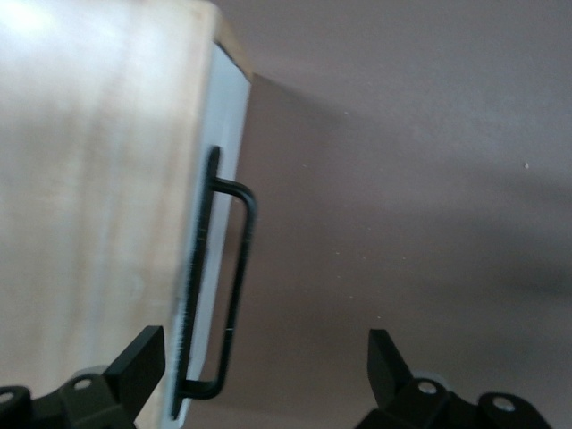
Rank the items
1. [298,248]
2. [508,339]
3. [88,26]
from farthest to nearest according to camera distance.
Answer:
[508,339], [298,248], [88,26]

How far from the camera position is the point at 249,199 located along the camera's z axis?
0.226 m

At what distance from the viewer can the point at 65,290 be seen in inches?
7.16

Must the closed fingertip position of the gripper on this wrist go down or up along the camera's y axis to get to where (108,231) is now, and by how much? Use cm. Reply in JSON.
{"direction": "up", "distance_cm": 5.5}

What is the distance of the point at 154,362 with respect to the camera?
0.456ft

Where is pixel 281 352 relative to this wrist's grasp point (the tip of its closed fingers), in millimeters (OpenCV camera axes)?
(1, 106, 268)

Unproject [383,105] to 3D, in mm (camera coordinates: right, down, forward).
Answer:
(99, -118, 361)

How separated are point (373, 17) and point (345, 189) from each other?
17.3 centimetres

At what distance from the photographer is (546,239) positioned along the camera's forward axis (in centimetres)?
39.9

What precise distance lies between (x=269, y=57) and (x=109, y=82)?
8.90 inches

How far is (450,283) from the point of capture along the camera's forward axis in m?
0.412

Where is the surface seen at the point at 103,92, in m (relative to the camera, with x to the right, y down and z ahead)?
(-0.085, -0.058, 0.157)

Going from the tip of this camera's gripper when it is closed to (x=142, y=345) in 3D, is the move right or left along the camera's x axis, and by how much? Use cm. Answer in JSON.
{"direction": "left", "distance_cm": 4.5}

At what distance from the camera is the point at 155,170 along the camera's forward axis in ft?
0.544

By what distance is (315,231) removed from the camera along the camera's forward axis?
0.394 meters

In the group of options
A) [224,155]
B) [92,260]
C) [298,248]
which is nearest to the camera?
[92,260]

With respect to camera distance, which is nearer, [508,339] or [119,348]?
[119,348]

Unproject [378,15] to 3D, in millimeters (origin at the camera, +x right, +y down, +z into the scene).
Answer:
(89, -201, 341)

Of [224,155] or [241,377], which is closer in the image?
[224,155]

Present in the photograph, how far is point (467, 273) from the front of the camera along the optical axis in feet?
1.339

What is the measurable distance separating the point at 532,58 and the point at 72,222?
17.04 inches

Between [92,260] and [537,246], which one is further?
[537,246]

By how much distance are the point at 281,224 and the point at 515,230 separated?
10.58 inches

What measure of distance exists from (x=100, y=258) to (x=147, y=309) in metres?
0.036

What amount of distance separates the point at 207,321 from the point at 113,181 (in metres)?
0.278

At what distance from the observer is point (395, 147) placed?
1.219 ft

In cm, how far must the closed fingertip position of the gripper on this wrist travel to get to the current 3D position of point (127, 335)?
8.2
